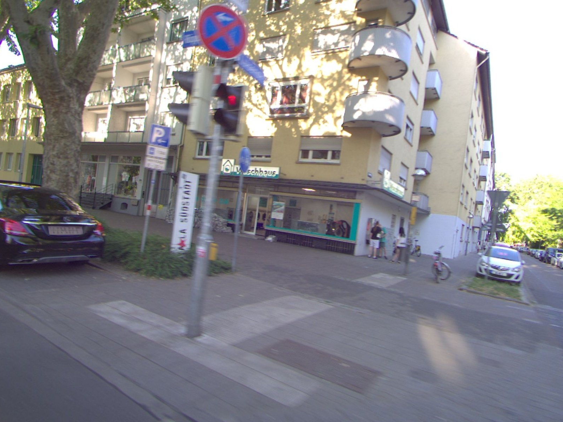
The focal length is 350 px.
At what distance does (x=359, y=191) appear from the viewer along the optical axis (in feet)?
52.3

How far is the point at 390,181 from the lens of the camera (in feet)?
54.3

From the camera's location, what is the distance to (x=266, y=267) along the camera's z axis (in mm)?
9901

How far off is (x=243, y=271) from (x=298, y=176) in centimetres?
986

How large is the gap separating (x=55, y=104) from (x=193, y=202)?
469 centimetres

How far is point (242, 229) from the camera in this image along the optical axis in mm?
20102

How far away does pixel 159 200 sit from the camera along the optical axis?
23.7m

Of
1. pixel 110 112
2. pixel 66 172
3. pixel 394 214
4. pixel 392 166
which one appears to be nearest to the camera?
pixel 66 172

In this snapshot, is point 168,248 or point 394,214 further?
point 394,214

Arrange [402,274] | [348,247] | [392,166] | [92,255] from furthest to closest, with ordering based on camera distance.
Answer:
[392,166] > [348,247] > [402,274] > [92,255]

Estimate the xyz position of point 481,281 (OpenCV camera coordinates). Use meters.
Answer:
(7.57, 2.58, 12.84)

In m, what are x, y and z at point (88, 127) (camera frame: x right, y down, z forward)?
(-16.04, -6.71, 29.60)

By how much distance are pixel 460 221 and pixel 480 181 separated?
57.6 feet

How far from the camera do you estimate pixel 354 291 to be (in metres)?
8.12

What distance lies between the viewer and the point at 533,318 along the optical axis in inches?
296

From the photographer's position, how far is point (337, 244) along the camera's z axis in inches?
643

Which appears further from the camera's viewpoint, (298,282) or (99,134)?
(99,134)

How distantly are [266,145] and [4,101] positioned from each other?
1415 inches

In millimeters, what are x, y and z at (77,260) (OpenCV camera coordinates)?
(-3512, 816, 6056)

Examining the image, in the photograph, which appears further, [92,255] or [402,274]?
[402,274]

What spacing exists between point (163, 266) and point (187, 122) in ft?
12.5

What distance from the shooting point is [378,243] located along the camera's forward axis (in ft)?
52.2

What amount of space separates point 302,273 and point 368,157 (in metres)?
8.32
